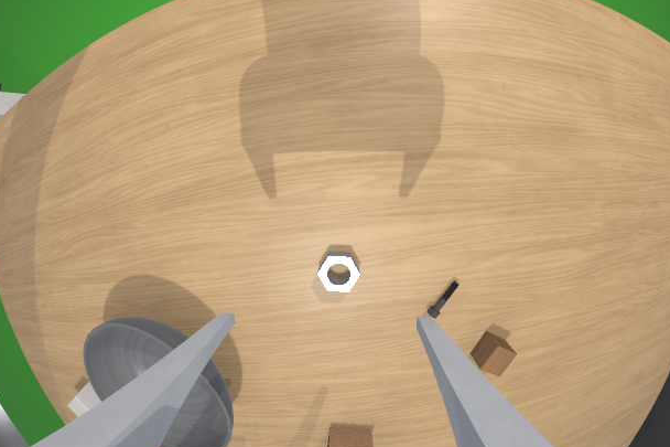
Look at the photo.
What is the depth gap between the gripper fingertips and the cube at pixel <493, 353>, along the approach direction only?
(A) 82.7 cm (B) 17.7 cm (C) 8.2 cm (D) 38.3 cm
(C) 8.2 cm
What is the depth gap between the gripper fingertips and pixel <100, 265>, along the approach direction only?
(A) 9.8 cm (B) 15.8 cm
(A) 9.8 cm
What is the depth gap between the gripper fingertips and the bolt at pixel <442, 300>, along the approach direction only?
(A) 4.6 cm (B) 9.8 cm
(B) 9.8 cm
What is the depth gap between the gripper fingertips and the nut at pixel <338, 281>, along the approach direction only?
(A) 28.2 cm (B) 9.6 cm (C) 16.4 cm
(B) 9.6 cm
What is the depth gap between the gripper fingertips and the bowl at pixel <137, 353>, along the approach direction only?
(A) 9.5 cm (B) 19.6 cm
(A) 9.5 cm
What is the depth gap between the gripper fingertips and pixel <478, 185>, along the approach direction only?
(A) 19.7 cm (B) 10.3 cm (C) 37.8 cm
(B) 10.3 cm
